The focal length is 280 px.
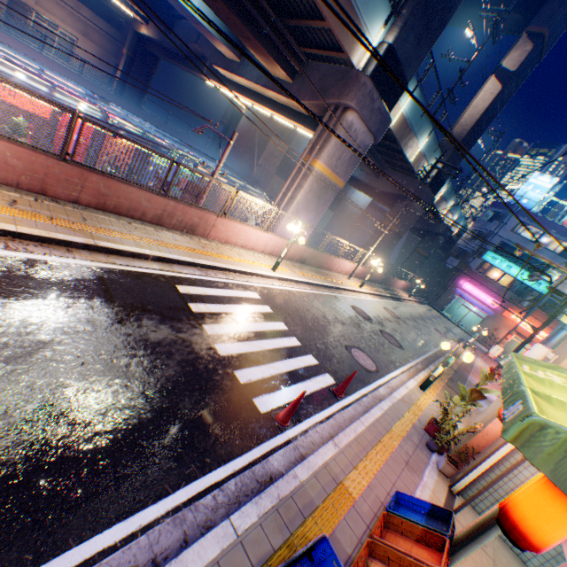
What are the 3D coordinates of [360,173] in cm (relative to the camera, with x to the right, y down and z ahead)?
(749, -1078, 2770)

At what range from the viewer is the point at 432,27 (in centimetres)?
1371

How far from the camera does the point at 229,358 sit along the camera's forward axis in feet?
20.7

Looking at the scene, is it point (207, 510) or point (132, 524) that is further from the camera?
point (207, 510)

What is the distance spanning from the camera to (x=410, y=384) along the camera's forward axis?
10383 millimetres

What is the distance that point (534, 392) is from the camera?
10.5ft

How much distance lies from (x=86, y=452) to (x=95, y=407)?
0.61 meters

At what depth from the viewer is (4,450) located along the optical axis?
302cm

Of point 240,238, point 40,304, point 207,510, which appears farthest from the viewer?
point 240,238

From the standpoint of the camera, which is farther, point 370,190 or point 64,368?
point 370,190

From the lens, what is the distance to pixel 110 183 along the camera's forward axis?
786 centimetres

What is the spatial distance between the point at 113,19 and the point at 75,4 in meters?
4.29

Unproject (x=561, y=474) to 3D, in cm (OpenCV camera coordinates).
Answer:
(219, 150, 223)

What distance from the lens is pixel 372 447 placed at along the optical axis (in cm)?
614

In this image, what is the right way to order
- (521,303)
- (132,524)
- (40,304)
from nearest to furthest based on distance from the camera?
(132,524)
(40,304)
(521,303)

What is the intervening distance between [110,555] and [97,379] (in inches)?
85.6

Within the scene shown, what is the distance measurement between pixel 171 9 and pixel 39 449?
3198 centimetres

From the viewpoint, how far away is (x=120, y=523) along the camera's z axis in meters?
3.05

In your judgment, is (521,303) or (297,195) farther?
(521,303)

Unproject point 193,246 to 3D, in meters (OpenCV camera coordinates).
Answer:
(-3.12, -1.27, 9.83)

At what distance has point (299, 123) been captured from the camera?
55.3 ft

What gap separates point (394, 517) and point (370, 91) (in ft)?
52.6

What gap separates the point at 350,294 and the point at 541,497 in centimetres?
1532
